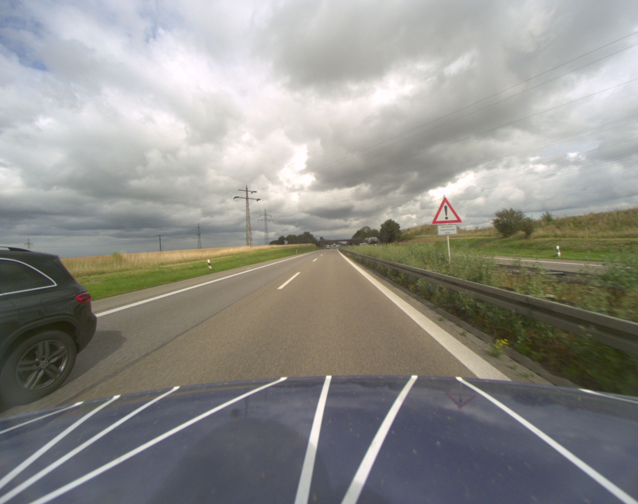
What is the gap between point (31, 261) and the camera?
3.15 metres

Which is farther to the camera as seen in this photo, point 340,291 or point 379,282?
point 379,282

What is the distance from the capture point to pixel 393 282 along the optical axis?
34.9 feet

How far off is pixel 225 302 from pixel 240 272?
10.5m

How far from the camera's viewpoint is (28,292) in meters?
2.96

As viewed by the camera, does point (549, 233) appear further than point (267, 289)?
Yes

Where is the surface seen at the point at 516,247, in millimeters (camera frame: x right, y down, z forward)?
(20501, -496, 25474)

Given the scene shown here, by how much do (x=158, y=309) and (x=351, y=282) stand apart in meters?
7.30

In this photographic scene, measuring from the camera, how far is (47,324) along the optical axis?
2990mm

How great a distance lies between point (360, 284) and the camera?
1075cm

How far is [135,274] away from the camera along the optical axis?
1623 centimetres

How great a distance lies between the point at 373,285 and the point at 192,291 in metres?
7.45

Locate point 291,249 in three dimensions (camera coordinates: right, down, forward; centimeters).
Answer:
(-759, -79, 7033)

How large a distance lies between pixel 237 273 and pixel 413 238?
58.5 m

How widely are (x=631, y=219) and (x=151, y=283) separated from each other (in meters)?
37.2

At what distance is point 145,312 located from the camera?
23.7 ft

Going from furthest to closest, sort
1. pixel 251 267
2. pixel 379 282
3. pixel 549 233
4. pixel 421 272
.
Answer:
pixel 549 233 > pixel 251 267 > pixel 379 282 > pixel 421 272

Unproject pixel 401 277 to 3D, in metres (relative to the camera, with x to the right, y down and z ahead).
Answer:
(3.39, 1.05, 10.22)

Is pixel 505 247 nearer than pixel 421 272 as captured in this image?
No

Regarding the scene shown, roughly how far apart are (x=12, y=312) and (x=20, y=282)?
0.37 meters

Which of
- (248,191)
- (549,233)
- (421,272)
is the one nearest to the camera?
(421,272)

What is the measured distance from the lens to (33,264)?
10.5 ft

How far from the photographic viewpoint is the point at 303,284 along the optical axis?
11.4 meters
